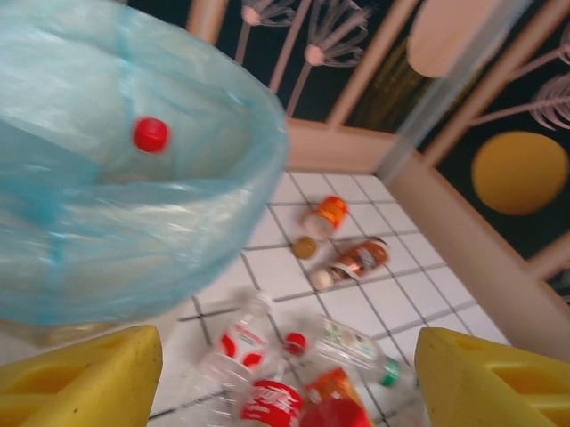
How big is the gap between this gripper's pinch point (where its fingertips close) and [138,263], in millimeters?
106

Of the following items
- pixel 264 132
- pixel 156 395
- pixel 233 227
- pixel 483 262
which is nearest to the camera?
pixel 233 227

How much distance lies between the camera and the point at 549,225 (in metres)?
0.697

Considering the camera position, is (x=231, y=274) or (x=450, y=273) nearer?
(x=231, y=274)

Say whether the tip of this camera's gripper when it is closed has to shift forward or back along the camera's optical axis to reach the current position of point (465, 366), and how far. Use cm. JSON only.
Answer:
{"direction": "back", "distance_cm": 2.4}

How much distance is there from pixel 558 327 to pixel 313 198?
0.547 meters

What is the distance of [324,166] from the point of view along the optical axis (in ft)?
2.967

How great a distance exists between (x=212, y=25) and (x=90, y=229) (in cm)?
48.2

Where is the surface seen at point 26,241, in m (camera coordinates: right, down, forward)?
(-0.105, 0.011, 0.142)

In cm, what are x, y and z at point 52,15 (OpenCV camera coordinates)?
(-19.4, -16.8, 29.2)

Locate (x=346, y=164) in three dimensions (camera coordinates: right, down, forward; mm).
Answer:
(169, -137, 939)

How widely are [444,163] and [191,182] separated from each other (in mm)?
828

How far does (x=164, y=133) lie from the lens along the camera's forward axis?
11.67 inches

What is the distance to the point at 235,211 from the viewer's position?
19.8cm

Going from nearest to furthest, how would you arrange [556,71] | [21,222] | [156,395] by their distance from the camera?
1. [21,222]
2. [156,395]
3. [556,71]

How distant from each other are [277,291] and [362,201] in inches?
15.21

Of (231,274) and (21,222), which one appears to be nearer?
(21,222)

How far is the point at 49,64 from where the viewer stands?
1.015 feet

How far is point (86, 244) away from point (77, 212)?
0.62 inches

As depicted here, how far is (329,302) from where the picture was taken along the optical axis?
0.579m

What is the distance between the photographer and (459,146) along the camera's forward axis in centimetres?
84.1

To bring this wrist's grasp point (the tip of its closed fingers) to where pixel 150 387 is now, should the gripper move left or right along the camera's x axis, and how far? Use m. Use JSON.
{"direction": "left", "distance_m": 0.035}

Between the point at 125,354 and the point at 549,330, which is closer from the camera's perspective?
the point at 125,354

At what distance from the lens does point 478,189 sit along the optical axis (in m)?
0.808

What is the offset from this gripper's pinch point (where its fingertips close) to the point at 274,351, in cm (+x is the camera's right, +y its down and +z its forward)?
(-1.3, 15.0, 38.1)

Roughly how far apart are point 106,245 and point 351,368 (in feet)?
1.303

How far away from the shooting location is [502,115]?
0.760 m
